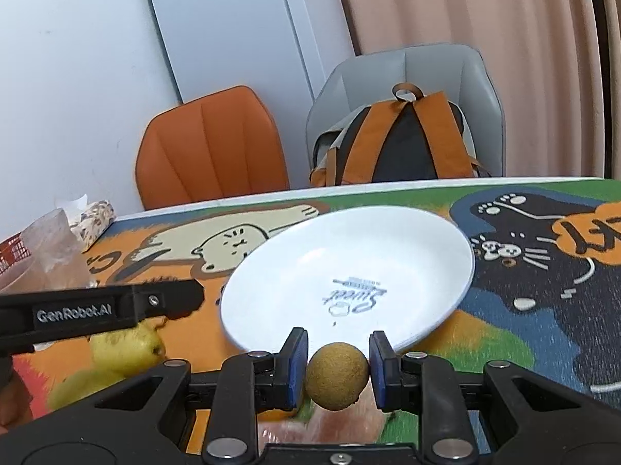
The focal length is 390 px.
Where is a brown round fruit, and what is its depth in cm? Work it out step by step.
Pixel: (336, 378)
Opposite edges: (318, 405), (353, 346)
Apparent size = sqrt((353 - 318)^2 + (405 - 346)^2) = 69 px
Real size ≈ 2.2 cm
Distance = focal length * real size / apparent size = 390 * 2.2 / 69 = 12.4 cm
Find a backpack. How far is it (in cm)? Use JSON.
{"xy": [420, 138], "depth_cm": 73.4}
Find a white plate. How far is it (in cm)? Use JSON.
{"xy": [350, 273], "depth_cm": 35.7}
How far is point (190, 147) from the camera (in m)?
1.133
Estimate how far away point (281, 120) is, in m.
1.166
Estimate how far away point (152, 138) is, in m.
1.099
